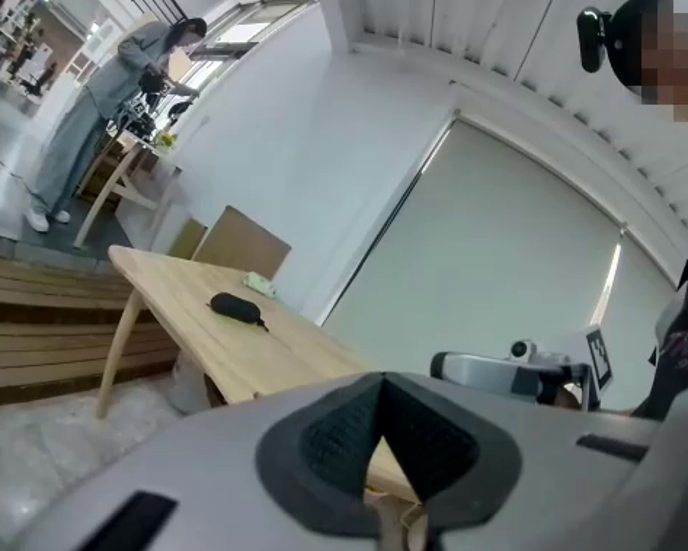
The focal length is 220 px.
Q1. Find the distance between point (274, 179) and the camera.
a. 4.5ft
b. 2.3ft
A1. a

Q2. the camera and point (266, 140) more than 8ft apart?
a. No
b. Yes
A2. a

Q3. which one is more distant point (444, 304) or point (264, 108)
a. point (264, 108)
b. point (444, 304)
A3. a

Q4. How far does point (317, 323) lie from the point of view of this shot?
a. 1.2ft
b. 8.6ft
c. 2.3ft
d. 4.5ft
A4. d

